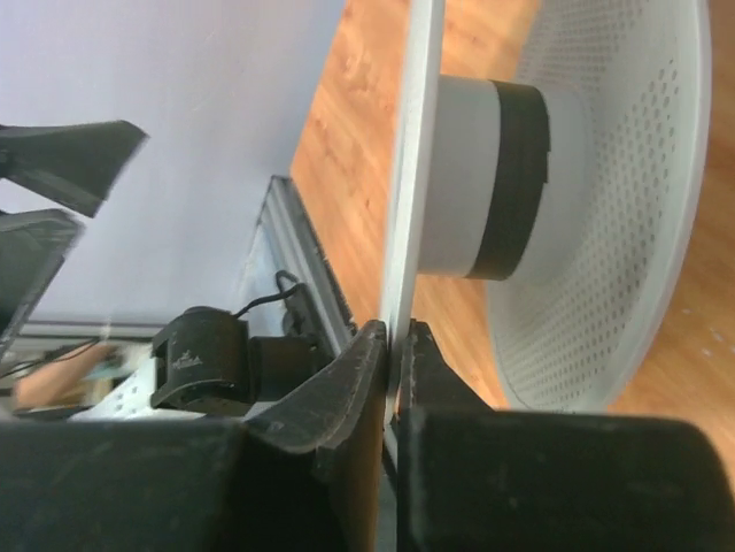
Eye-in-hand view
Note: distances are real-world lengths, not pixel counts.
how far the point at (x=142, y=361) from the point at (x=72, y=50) About 333 mm.
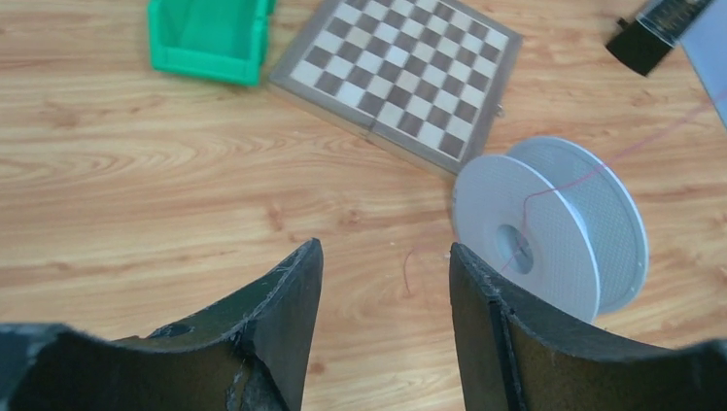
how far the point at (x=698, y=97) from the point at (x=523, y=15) About 354 mm.
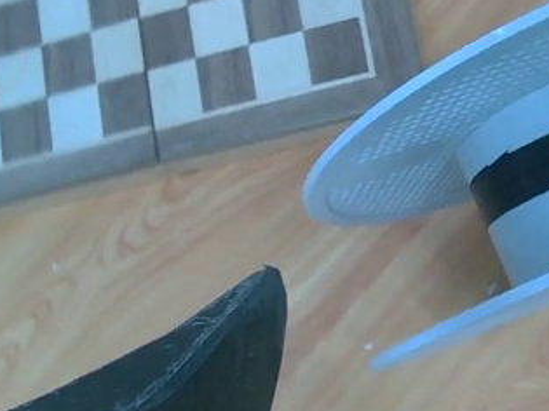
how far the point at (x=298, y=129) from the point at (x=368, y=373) About 129 mm.
